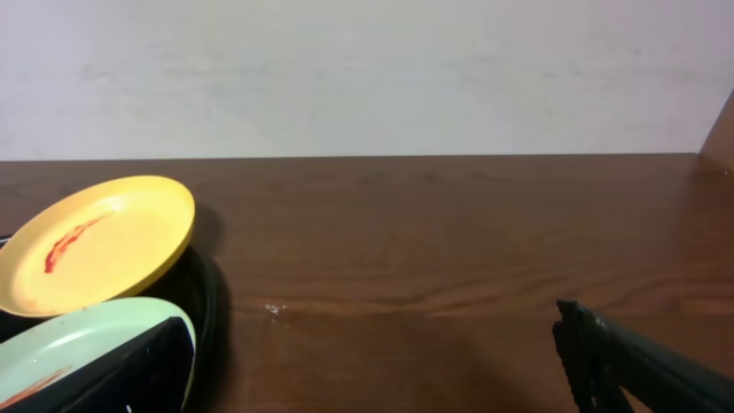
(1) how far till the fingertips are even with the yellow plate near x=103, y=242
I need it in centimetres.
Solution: 25.3 centimetres along the approach axis.
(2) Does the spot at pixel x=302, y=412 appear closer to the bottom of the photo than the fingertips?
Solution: Yes.
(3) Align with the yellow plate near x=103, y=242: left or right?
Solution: Looks like left.
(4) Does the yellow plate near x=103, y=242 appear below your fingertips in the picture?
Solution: No.
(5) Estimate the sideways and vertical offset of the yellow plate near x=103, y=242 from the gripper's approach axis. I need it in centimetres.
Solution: Shift 26.7 centimetres to the left and 12.0 centimetres down.
